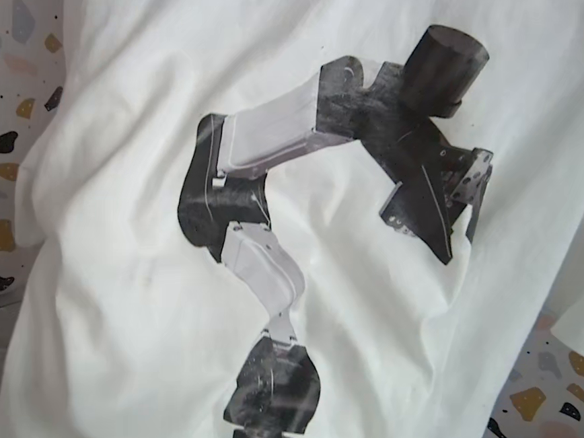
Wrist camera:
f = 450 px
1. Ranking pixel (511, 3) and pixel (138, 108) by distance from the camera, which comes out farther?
pixel (511, 3)
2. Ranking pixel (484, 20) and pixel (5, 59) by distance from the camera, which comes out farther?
pixel (5, 59)
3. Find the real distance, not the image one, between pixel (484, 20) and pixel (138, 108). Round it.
20 cm
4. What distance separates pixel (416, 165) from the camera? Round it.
30 cm
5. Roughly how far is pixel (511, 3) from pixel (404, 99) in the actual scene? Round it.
7 cm
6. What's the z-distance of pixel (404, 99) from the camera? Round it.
30 cm
